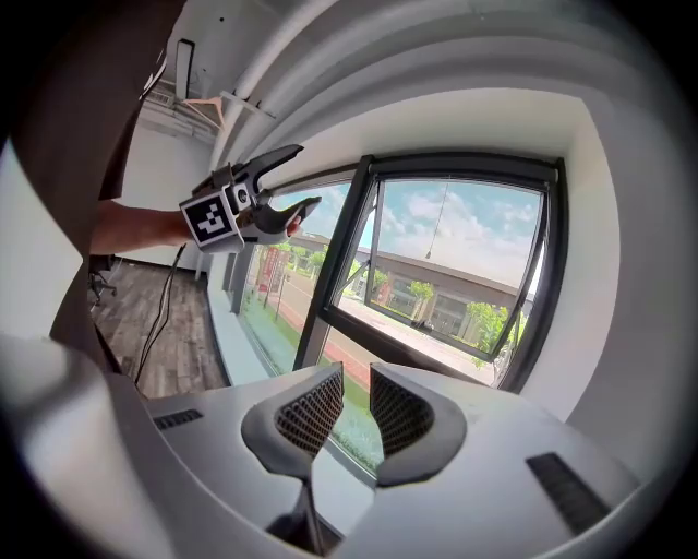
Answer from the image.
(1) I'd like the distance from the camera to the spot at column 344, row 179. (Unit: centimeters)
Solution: Roughly 97.3 centimeters from the viewpoint.
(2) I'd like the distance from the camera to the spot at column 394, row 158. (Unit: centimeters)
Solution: Roughly 68.1 centimeters from the viewpoint.
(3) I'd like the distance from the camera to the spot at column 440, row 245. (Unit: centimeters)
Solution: Roughly 61.4 centimeters from the viewpoint.
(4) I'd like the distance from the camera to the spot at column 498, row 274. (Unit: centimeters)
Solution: Roughly 47.2 centimeters from the viewpoint.
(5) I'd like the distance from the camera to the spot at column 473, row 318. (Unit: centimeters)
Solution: Roughly 50.3 centimeters from the viewpoint.
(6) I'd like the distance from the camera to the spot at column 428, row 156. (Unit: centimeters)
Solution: Roughly 57.6 centimeters from the viewpoint.
